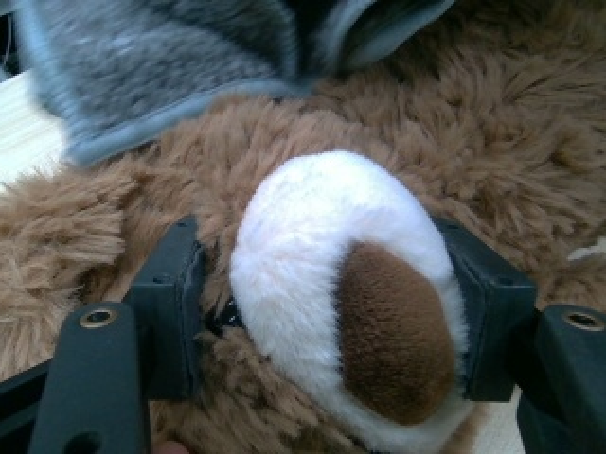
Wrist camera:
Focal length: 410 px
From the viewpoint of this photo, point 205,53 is 14.4 centimeters away.
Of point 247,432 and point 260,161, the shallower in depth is point 247,432.
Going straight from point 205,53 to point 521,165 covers 11.4 centimeters.
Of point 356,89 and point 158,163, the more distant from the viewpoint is point 356,89.
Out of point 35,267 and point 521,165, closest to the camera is point 35,267.
